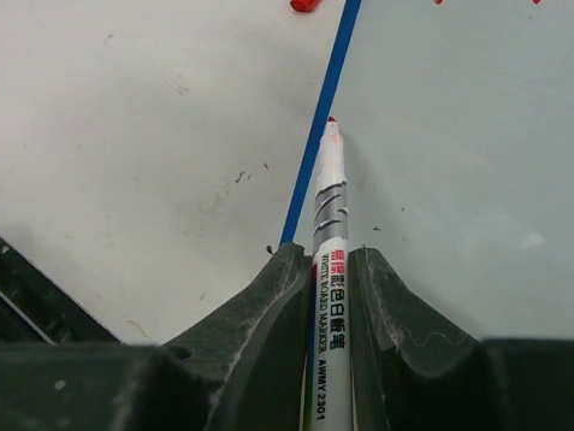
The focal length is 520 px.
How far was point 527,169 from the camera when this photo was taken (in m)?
0.16

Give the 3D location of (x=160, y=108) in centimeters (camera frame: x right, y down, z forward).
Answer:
(-8.1, -7.0, 34.6)

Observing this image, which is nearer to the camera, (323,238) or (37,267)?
(323,238)

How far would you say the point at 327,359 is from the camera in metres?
0.11

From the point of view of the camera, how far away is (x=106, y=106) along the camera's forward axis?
1.173 feet

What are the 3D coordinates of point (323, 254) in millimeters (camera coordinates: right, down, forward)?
(10, 10, 138)

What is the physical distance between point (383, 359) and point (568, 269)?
0.386ft

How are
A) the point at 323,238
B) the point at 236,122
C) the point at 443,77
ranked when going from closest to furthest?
the point at 323,238
the point at 443,77
the point at 236,122

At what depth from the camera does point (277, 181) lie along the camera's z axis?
303 mm

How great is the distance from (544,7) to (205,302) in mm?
210

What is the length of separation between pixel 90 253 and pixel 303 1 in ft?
0.70

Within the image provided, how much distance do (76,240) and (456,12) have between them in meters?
0.25

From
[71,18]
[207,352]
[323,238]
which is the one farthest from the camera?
[71,18]

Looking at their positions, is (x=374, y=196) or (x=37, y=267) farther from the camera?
(x=37, y=267)

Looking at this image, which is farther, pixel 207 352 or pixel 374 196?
pixel 374 196

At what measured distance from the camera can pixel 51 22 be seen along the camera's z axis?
0.41m

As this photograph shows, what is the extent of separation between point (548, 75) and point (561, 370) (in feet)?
0.46

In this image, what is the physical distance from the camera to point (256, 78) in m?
0.34

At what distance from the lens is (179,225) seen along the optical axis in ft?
1.00

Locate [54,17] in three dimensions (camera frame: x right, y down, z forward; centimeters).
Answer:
(-17.6, -15.2, 40.9)

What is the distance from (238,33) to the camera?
363 mm

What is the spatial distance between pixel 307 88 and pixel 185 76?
0.09 metres

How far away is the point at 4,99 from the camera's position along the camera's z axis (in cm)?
38.1
